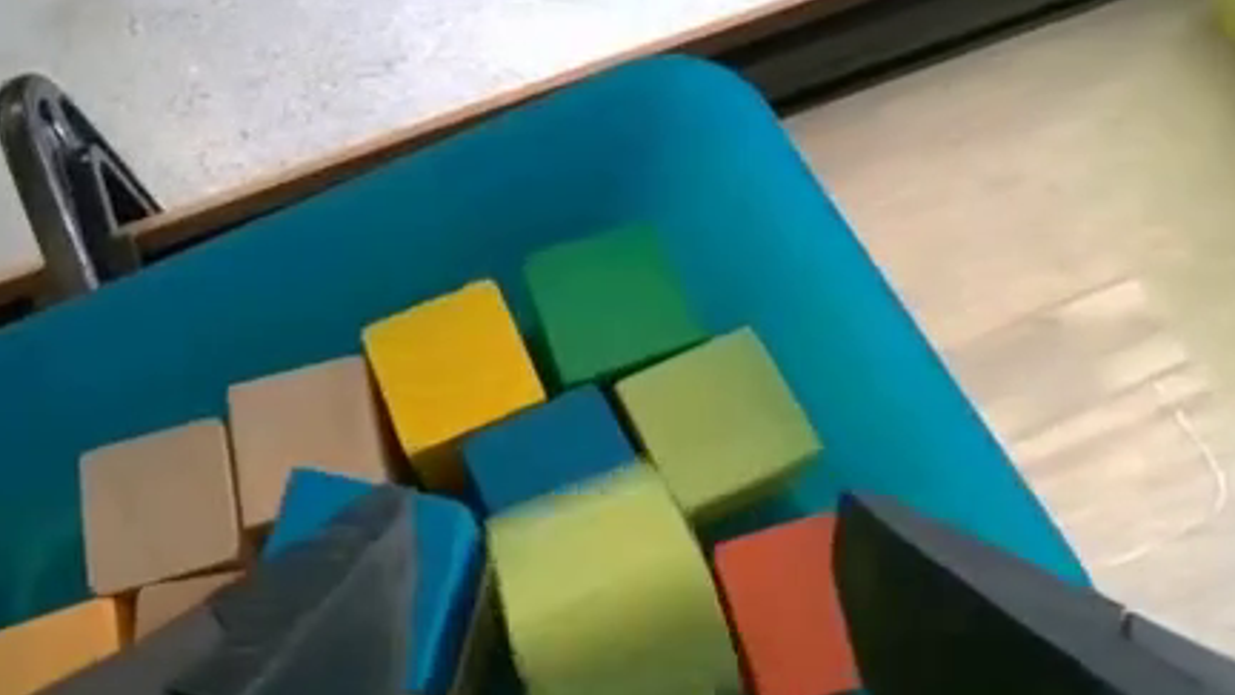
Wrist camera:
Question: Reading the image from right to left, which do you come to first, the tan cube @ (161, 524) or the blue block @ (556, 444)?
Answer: the blue block

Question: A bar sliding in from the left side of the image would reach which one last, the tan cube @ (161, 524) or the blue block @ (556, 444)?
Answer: the blue block

